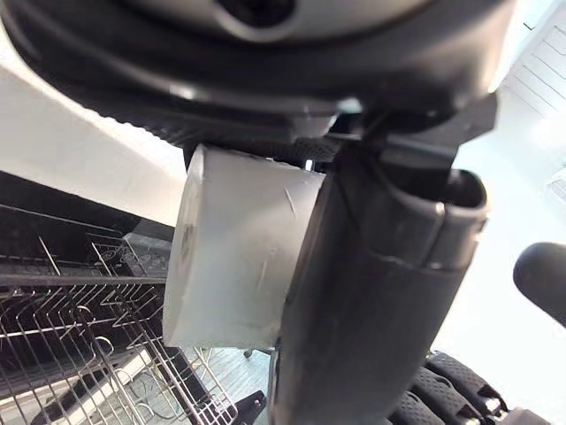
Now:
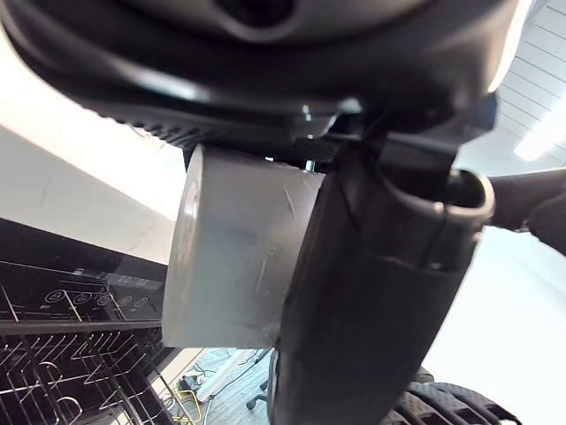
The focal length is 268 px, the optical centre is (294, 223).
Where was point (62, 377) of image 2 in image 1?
[94, 319]
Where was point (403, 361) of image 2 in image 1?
on the gripper
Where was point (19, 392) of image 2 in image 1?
[58, 331]
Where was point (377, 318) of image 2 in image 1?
on the gripper
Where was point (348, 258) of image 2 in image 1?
on the gripper
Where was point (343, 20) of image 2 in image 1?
on the gripper
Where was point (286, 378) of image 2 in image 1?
on the gripper
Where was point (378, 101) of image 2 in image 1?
on the gripper
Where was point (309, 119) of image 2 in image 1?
on the gripper
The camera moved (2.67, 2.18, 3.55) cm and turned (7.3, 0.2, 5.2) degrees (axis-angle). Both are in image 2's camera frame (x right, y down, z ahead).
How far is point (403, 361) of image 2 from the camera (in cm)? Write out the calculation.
Match in image 1: it moves with the camera, so can't triangulate
Depth by eye ≈ 6.2 cm
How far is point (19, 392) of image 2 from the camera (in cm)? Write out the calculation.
Match in image 1: (58, 331)
Lens distortion: too large to triangulate
Depth by eye ≈ 38.0 cm
